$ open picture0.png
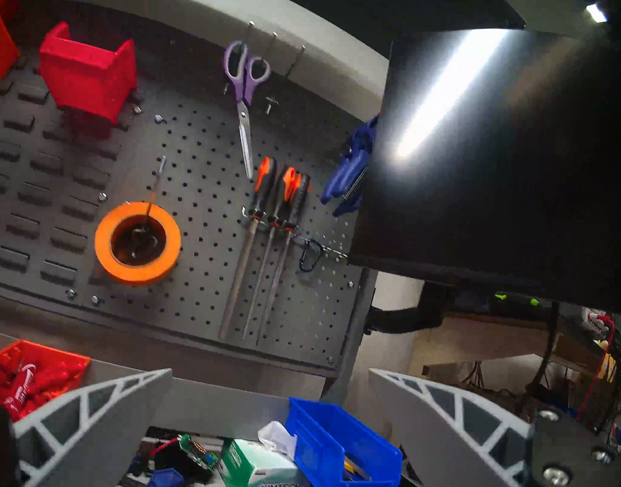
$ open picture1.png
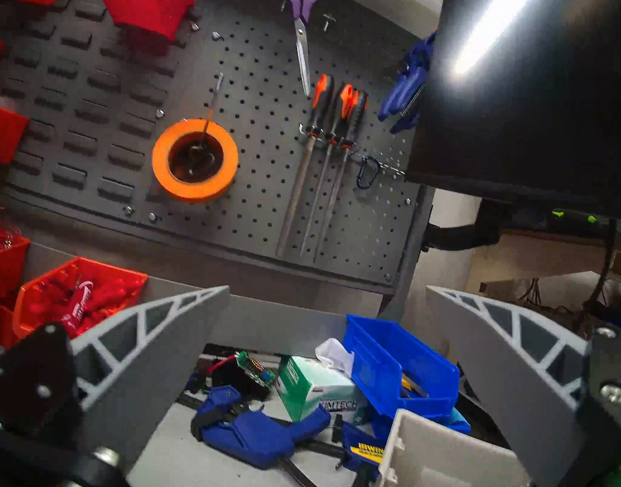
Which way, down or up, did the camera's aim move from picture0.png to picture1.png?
Down
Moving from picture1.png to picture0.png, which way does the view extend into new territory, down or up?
Up
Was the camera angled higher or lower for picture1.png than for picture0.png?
Lower
